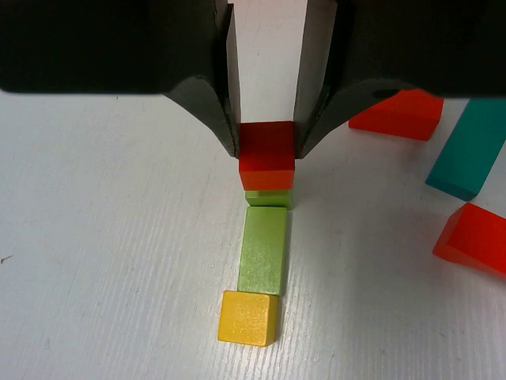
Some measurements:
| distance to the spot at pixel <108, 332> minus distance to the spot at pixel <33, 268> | -2.8 cm |
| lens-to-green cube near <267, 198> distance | 18.0 cm |
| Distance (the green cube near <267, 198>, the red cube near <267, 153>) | 4.2 cm |
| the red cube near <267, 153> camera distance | 14.5 cm |
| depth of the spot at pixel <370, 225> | 18.1 cm |
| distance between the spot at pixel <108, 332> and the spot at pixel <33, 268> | 8.0 cm |
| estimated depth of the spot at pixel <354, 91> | 7.3 cm |
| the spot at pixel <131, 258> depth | 20.5 cm |
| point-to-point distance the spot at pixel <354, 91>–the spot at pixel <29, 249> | 25.1 cm |
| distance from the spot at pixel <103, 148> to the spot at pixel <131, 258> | 9.5 cm |
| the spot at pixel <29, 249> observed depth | 22.4 cm |
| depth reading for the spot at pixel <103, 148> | 24.5 cm |
